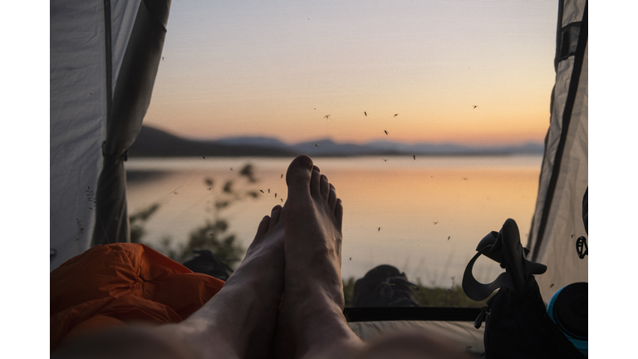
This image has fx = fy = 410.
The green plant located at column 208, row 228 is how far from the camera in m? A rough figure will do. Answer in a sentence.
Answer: Looking through the camera, the green plant located at column 208, row 228 is about 1.7 m away.
